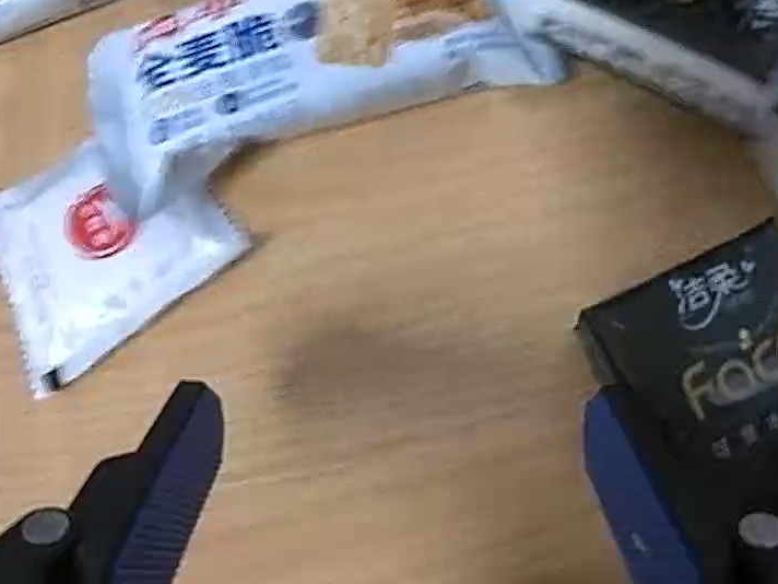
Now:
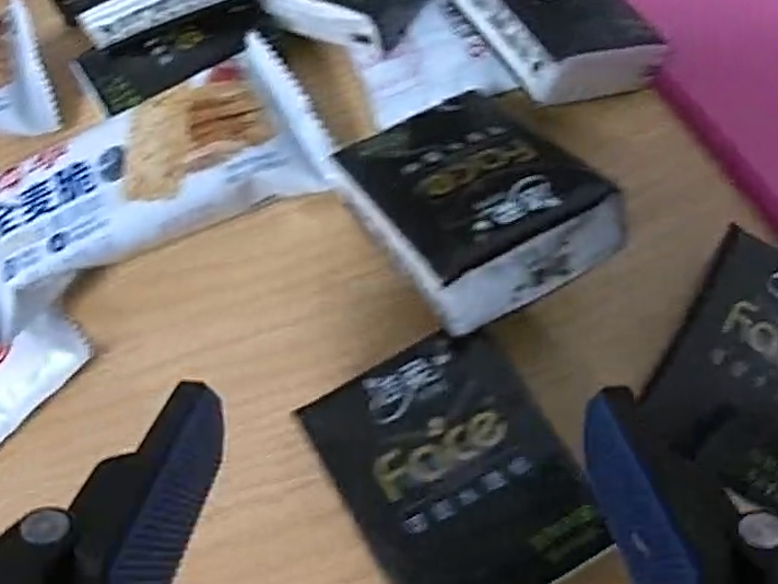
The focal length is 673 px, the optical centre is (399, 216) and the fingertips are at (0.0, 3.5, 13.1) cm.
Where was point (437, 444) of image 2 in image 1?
[745, 359]
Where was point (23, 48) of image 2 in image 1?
out of view
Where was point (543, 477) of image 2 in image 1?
out of view
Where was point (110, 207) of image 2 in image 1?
[300, 68]
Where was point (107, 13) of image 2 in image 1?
out of view
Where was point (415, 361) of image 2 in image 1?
[721, 265]
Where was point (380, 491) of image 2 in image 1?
[689, 407]
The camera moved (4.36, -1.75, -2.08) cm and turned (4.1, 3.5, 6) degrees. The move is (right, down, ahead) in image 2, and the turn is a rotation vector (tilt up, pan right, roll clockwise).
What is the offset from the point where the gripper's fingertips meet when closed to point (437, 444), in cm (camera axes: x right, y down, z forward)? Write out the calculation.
Match in image 1: (745, 359)
Lens distortion: too large to triangulate
Depth ≈ 13.6 cm
Right of the camera ≈ 0.8 cm
Down from the camera ≈ 4.8 cm
From the fingertips = (right, down, depth) - fingertips = (0.8, 4.8, 13.6) - (0.0, 3.5, 13.1) = (0.8, 1.3, 0.5) cm
Between the fingers? maybe
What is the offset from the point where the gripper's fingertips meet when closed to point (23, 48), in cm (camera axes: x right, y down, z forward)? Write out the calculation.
Match in image 1: out of view, so can't triangulate
Depth ≈ 21.6 cm
Right of the camera ≈ -13.9 cm
Down from the camera ≈ -6.2 cm
From the fingertips = (right, down, depth) - fingertips = (-13.9, -6.2, 21.6) - (0.0, 3.5, 13.1) = (-13.9, -9.7, 8.5) cm
Between the fingers? no
